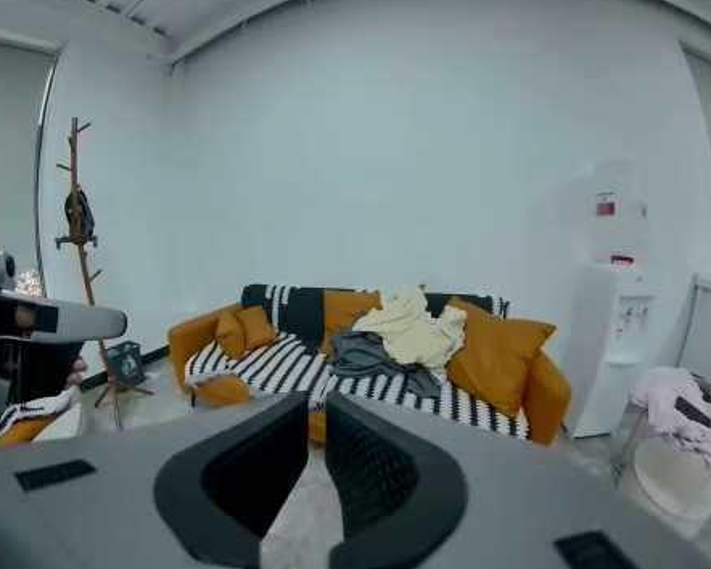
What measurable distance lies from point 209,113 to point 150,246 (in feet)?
3.846

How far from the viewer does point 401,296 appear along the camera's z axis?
1123mm

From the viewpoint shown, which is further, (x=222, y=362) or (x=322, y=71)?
(x=322, y=71)

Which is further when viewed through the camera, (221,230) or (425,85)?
(221,230)

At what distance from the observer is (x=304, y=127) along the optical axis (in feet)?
4.194

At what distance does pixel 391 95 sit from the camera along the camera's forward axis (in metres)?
1.130

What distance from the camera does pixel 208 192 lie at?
153.2 centimetres

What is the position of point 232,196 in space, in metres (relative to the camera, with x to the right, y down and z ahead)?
(-0.840, -0.613, 1.485)

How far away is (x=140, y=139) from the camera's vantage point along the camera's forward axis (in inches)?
50.24

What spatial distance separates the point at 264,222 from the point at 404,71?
1.225 meters

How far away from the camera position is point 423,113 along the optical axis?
3.655 ft

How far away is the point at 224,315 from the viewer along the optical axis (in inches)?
48.72

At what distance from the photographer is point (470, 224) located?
1172mm

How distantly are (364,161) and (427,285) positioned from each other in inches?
29.20

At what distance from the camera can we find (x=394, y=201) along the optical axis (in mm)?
1244

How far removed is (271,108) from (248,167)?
0.426 metres

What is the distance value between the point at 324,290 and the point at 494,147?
3.813ft

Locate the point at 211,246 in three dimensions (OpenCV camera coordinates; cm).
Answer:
(-106.9, -28.3, 160.5)

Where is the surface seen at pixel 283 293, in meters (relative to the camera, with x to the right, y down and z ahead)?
(-0.434, 0.055, 1.435)

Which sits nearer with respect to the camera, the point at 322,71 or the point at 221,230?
the point at 322,71

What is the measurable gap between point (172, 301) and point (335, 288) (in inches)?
58.91
